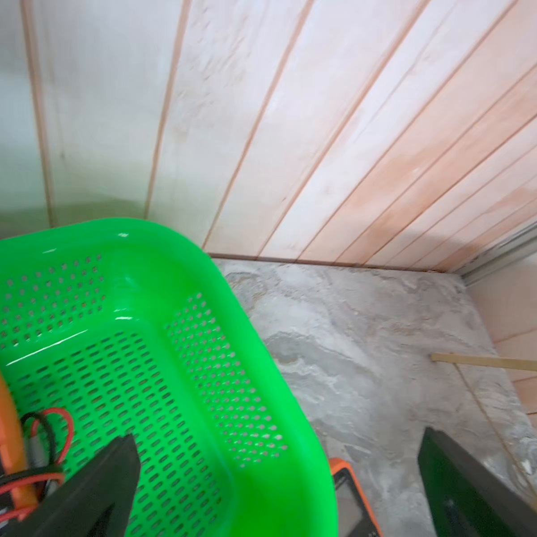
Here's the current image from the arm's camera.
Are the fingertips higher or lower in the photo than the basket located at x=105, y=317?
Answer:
Lower
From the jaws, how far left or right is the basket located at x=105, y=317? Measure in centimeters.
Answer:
14.9 centimeters left
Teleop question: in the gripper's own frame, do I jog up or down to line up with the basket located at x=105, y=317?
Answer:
Down
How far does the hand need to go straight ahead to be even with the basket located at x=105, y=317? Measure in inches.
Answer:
Approximately 6.1 inches
